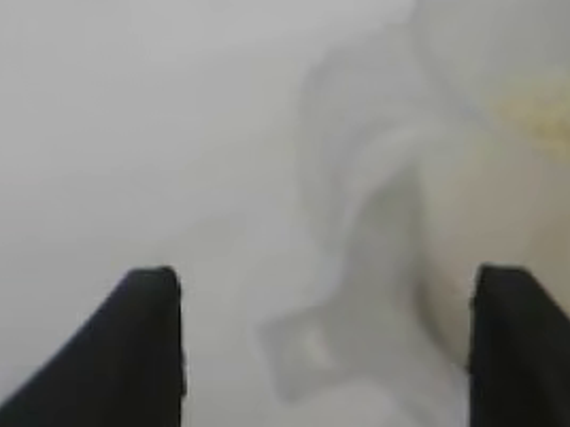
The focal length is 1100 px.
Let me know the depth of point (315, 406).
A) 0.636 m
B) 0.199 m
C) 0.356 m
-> B)
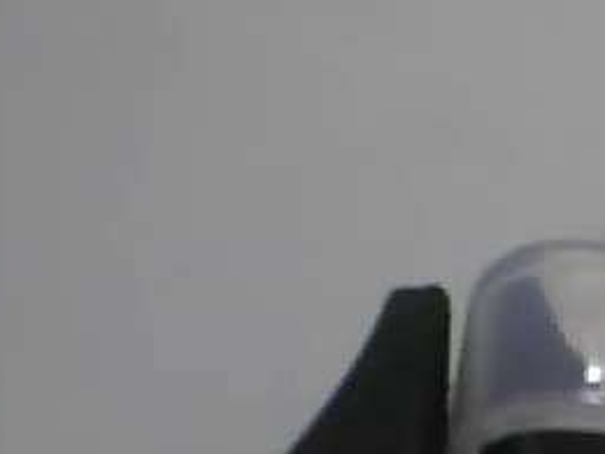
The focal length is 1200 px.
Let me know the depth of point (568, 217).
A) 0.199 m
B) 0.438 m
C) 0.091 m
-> B)
